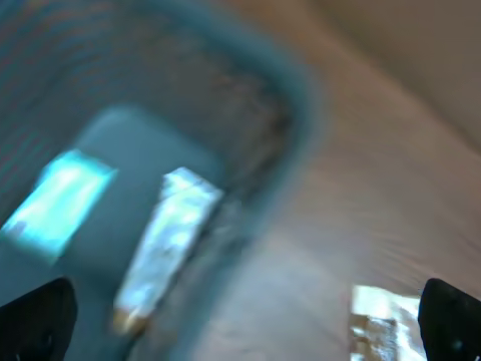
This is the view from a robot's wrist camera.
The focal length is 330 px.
Query: Along the direction of approach, how far does the spot at (56, 196) lie ahead of the tips?
Result: Close to 321 millimetres.
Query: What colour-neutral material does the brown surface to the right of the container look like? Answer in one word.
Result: Wood
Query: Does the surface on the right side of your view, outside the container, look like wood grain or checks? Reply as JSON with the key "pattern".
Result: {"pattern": "wood grain"}
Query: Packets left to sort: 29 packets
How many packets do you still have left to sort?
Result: 29 packets
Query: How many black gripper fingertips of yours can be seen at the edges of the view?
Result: Two fingertips
